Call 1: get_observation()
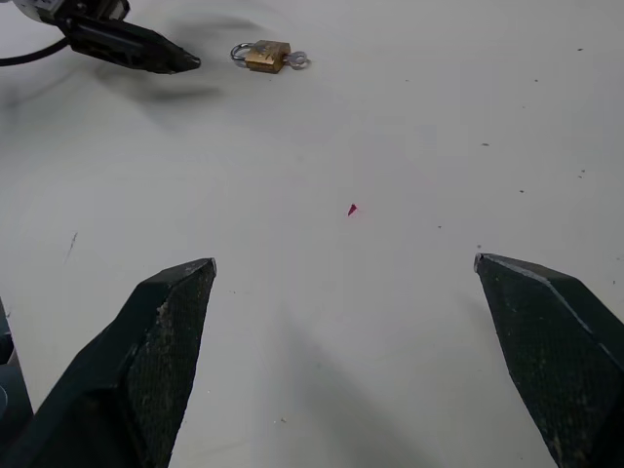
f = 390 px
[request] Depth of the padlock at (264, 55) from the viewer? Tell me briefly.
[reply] Estimated at 26.3cm.
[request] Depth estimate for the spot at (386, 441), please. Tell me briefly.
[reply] 13.0cm, roughly.
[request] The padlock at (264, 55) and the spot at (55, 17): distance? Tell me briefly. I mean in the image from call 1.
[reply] roughly 14.1cm
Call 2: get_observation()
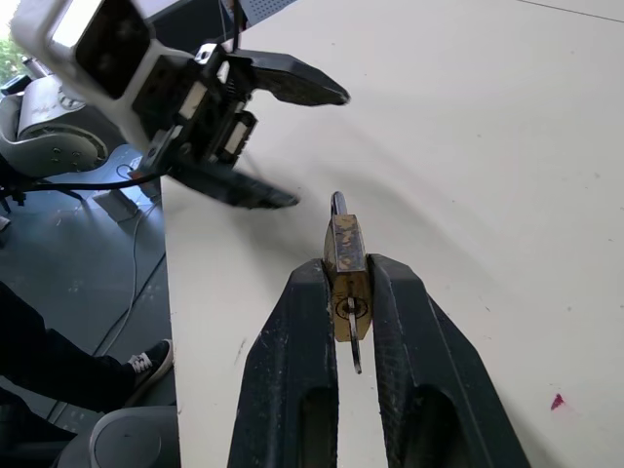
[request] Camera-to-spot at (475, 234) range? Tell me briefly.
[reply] Roughly 21.2cm.
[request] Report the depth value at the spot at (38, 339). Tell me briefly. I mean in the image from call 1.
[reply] 18.2cm or so.
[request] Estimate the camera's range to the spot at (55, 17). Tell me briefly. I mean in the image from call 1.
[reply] 25.3cm.
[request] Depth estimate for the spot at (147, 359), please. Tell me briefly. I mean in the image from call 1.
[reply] Estimated at 6.3cm.
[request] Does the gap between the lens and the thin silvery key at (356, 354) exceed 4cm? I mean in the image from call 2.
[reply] Yes
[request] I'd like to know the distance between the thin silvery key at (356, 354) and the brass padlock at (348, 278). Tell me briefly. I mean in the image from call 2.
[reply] Looks like 2.2cm.
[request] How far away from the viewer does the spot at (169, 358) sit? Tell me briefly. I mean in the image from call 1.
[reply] The spot at (169, 358) sits about 7.1cm away.
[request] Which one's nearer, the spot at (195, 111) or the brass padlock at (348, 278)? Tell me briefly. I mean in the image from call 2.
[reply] It looks like the brass padlock at (348, 278) is nearer.
